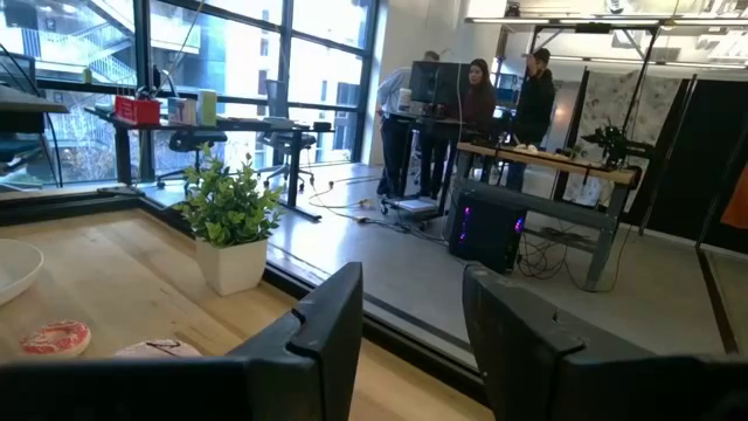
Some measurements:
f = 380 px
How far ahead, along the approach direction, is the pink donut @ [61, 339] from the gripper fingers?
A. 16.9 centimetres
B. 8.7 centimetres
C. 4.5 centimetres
A
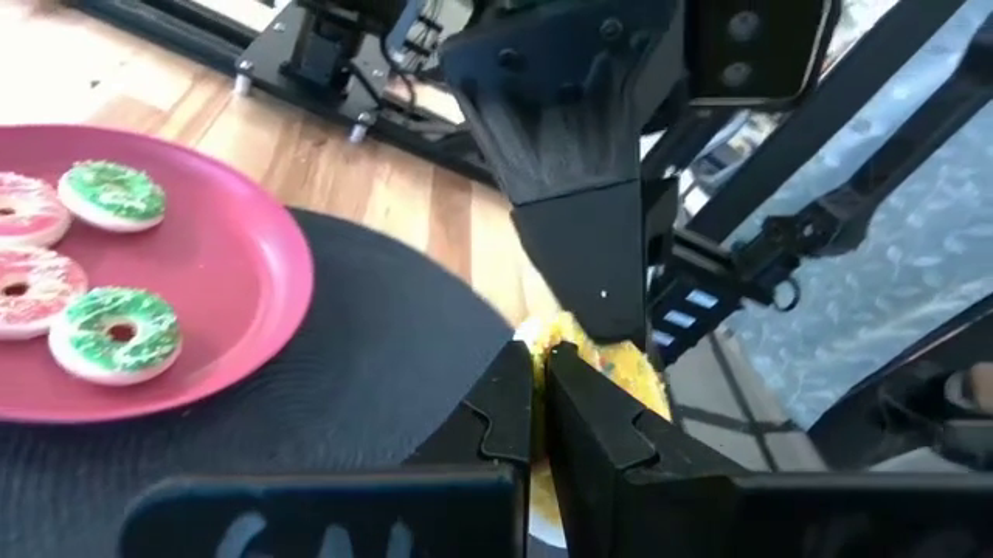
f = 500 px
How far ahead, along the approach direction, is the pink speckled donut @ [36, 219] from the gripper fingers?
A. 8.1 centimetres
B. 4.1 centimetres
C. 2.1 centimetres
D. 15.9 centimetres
D
